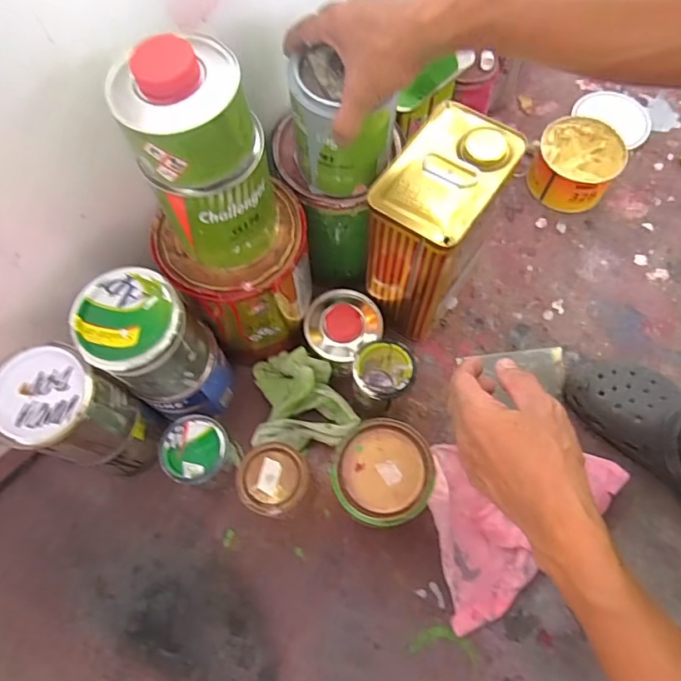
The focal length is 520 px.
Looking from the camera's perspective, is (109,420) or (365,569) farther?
(365,569)

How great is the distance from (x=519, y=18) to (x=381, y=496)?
41.8cm

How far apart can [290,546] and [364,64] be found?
1.727 feet

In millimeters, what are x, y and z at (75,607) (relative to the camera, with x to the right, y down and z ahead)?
(-313, 315, 608)

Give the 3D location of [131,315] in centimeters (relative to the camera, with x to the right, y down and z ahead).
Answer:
(-19.8, -2.3, 48.7)

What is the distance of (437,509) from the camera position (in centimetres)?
60.8

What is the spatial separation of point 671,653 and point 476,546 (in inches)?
13.82

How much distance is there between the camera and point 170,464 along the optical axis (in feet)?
1.881

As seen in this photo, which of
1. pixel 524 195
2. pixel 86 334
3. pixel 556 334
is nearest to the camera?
pixel 86 334

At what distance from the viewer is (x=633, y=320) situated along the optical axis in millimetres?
731

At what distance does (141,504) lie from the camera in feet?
2.110

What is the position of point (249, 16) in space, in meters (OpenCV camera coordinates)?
(-0.089, -0.317, 0.503)

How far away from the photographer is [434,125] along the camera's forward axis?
54.4cm

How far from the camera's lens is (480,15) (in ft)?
1.160

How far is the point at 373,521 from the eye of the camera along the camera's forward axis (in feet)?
1.686

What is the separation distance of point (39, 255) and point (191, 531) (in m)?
0.362

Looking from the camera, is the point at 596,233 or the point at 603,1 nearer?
the point at 603,1

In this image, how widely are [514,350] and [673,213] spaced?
35.2cm

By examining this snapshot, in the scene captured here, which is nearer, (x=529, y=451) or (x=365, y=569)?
(x=529, y=451)

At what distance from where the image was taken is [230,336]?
625 millimetres

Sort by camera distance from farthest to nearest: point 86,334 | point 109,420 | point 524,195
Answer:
point 524,195 → point 109,420 → point 86,334

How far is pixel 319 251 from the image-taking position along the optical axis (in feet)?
2.318

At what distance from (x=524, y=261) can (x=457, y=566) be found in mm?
439
